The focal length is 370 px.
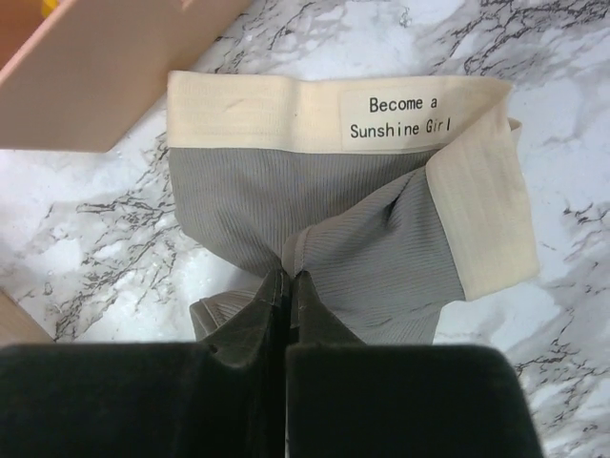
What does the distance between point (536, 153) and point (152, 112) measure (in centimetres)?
20.0

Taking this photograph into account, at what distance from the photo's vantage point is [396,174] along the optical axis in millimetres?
188

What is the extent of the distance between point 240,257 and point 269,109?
0.246 feet

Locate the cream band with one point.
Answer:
(250, 113)

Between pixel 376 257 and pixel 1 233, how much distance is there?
0.667 ft

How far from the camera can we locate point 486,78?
17.7cm

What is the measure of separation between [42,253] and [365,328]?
7.12 inches

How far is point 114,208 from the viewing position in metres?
0.201

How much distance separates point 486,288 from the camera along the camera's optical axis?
0.175 meters

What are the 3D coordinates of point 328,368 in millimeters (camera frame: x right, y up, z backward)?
(2, -12, -33)

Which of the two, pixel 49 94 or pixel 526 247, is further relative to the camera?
pixel 526 247

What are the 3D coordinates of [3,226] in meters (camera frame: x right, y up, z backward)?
(-0.168, 0.003, -0.203)

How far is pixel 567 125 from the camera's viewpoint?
0.191 m

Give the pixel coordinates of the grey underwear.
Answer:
(335, 215)

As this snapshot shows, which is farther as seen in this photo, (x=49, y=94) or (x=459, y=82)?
(x=459, y=82)

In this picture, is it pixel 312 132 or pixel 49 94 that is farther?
pixel 312 132

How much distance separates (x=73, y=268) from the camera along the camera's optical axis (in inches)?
8.14

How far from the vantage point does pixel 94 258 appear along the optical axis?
20.5cm

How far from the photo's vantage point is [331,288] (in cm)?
17.1
